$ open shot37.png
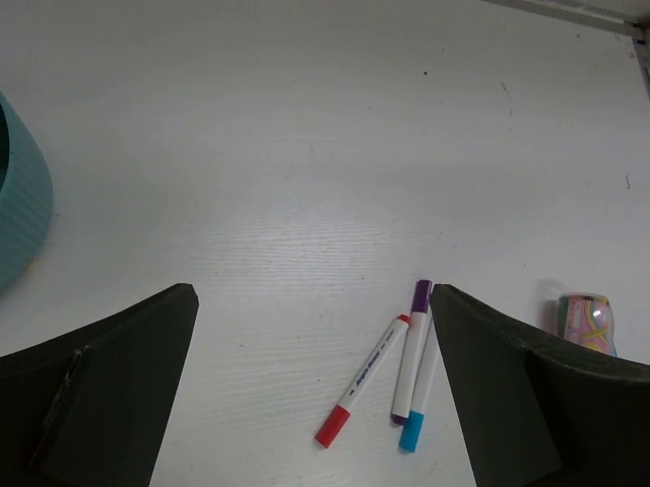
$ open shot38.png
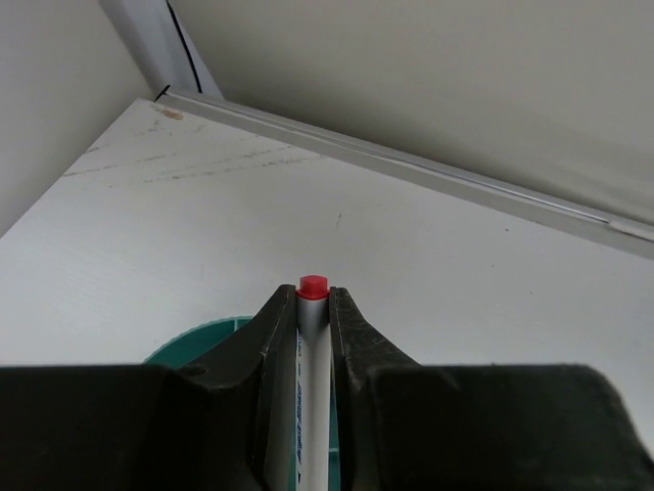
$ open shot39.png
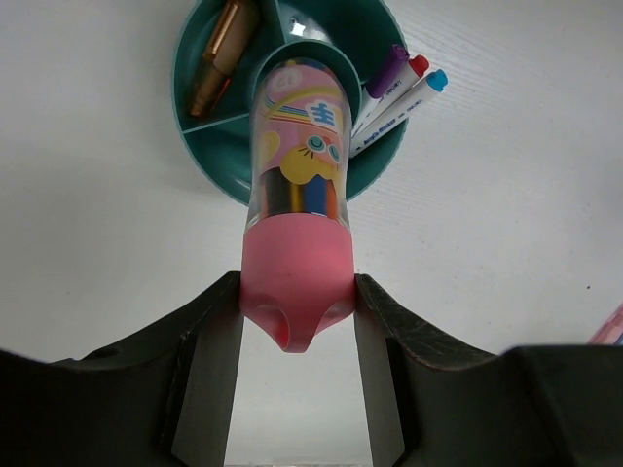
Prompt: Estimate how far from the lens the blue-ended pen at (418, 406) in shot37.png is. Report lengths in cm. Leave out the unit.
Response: 32.7

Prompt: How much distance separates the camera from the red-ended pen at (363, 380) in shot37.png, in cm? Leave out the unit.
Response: 31.4

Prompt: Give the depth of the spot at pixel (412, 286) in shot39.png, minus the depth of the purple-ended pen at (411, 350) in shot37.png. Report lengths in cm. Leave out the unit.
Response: 8.3

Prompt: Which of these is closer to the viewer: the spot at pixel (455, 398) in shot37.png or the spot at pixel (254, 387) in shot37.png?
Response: spot at pixel (455, 398) in shot37.png

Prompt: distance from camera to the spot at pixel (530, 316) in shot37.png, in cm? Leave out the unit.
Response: 39.1

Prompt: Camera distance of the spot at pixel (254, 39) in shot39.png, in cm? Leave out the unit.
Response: 24.7

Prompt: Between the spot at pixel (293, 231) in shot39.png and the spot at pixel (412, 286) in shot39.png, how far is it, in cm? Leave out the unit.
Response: 31.5

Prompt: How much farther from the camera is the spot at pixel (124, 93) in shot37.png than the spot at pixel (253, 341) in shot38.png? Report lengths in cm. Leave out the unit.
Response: 21.6

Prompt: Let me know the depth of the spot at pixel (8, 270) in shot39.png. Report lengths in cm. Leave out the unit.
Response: 31.7

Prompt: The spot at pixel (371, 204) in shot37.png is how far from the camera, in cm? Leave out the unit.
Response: 35.9

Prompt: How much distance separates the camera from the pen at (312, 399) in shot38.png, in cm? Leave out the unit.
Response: 14.6

